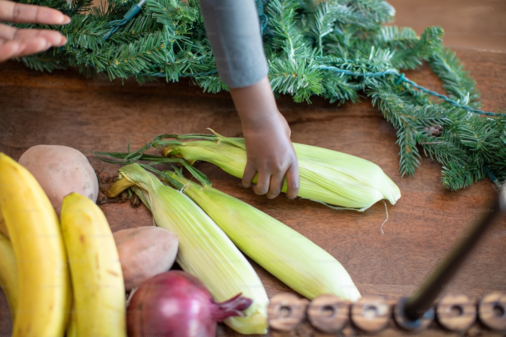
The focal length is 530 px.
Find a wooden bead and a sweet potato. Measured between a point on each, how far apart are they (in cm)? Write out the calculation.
Wooden bead: at (328, 313), depth ≈ 40.3 cm
Sweet potato: at (61, 172), depth ≈ 49.4 cm
Offset in the image plane ≈ 26.0 cm
Depth offset = 49.4 − 40.3 = 9.1 cm
Total distance = √(offset in the image plane² + depth offset²) = √(26.0² + 9.1²) = 27.5 cm
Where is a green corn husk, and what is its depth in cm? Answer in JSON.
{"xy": [314, 170], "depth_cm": 52.7}
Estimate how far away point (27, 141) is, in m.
0.575
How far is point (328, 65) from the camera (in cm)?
60.1
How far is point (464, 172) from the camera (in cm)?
55.4
